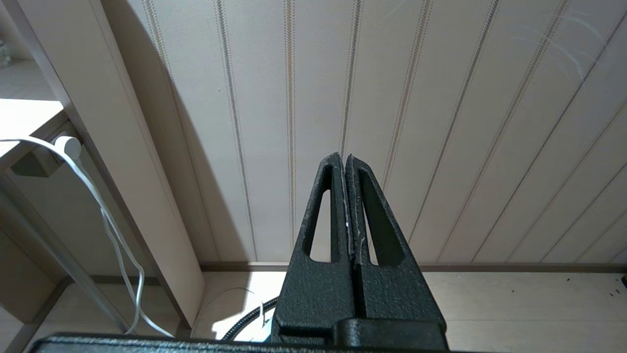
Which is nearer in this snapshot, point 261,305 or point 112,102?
point 112,102

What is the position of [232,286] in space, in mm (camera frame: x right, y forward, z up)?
(-271, 1041, -356)

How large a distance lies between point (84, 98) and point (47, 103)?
4.5 cm

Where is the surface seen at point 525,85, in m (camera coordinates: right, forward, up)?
(0.409, 0.612, 0.180)

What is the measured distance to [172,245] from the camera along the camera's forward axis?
2.608 ft

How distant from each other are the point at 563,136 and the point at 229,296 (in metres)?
1.00

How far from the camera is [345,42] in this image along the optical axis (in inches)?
22.92

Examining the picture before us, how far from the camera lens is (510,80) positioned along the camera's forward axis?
60.8 centimetres

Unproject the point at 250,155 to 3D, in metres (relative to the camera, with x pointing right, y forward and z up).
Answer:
(-0.155, 0.767, 0.053)

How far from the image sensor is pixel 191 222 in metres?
0.95

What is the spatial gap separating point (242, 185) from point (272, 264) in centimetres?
35.7

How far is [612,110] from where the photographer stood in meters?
0.64

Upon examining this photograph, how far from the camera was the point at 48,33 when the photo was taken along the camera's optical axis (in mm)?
401

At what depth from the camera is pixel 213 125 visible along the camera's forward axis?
0.72 metres

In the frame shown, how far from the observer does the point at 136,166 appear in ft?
2.05

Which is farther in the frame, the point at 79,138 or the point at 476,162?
the point at 476,162

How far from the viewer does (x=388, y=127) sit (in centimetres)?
69.5

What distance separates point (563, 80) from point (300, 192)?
0.61 m

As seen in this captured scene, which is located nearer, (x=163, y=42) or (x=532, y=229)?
(x=163, y=42)

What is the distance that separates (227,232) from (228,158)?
0.29 metres

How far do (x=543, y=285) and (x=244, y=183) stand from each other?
0.95 meters
